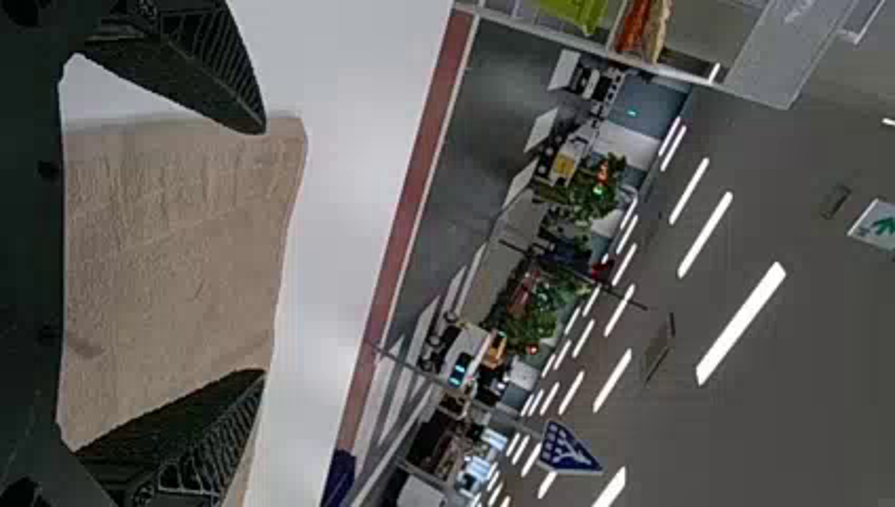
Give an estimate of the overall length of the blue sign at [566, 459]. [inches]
about 18.4in
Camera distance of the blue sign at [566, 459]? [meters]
about 3.377m
